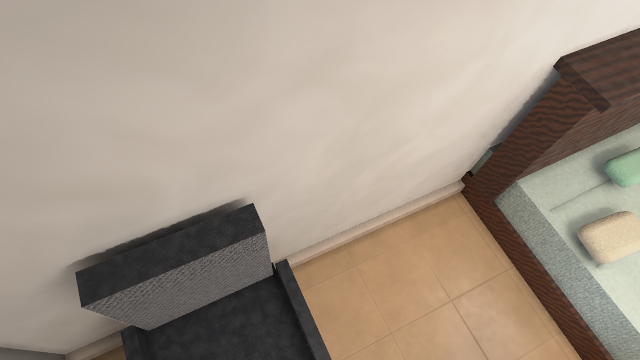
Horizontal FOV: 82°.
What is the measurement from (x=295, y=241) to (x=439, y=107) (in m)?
1.098

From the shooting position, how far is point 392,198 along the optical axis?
227.6cm

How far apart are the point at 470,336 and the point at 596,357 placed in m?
0.679

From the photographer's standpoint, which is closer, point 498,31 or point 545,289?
point 498,31

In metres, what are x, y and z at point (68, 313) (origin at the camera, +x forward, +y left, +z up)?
(1.545, 1.062, -0.564)

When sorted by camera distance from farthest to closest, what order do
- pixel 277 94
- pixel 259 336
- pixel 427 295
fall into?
pixel 427 295, pixel 259 336, pixel 277 94

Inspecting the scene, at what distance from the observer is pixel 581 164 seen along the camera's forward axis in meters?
2.289

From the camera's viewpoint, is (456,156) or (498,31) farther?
(456,156)

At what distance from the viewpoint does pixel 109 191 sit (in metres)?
1.009

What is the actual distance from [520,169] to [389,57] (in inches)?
54.91

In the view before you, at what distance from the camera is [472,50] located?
1.250 meters

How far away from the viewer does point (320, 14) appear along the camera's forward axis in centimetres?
82.8

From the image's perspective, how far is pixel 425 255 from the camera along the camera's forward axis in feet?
8.003

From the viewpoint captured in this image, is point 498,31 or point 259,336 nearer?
point 498,31

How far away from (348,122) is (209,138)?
0.491 metres

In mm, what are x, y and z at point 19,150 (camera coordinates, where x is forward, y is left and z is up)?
(769, 631, 62)

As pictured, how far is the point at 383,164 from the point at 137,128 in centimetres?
114.7

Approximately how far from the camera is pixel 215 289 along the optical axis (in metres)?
1.574

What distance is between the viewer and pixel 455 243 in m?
2.494

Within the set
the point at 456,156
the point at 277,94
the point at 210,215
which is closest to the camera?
the point at 277,94

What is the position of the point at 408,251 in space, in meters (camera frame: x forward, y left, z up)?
(2.445, -0.591, -0.478)

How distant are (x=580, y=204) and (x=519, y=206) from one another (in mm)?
321

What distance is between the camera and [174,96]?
0.835m
